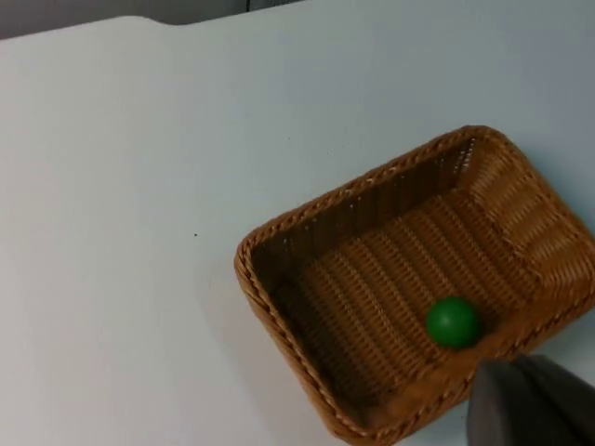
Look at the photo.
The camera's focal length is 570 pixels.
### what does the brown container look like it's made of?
It looks like woven wicker or rattan.

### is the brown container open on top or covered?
open on top

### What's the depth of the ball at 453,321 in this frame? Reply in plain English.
Roughly 471 mm from the viewpoint.

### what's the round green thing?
It looks like a small green ball.

